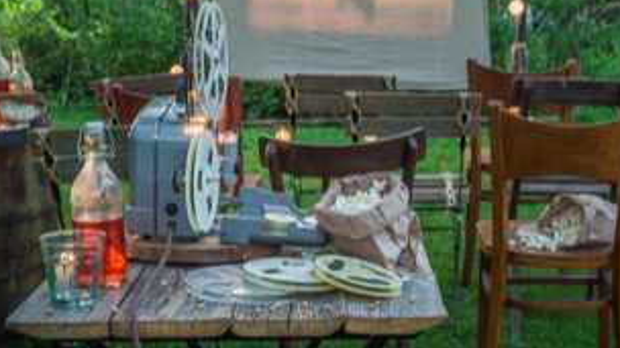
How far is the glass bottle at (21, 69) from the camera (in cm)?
466.4
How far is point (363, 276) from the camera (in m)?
2.186
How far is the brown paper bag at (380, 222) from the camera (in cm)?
238.1
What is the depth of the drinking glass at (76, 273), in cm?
212.6
